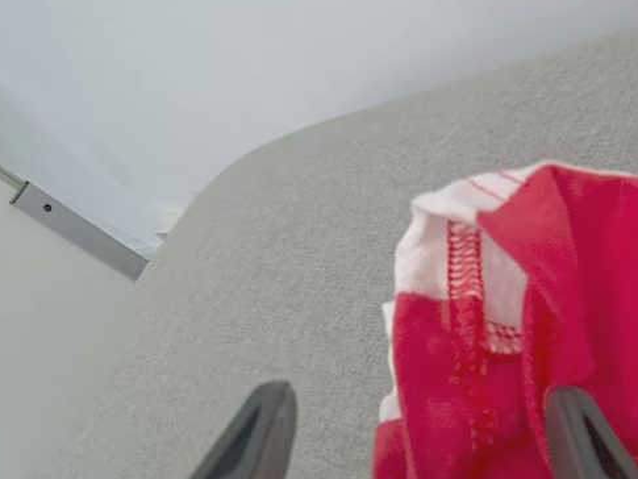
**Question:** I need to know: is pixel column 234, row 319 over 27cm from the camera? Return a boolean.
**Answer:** True

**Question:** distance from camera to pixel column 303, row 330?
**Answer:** 29.4cm.

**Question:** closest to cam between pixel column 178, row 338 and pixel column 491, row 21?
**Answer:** Pixel column 178, row 338.

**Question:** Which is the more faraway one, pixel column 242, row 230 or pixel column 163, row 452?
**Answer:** Pixel column 242, row 230.

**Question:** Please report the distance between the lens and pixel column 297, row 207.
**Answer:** 39.0cm.

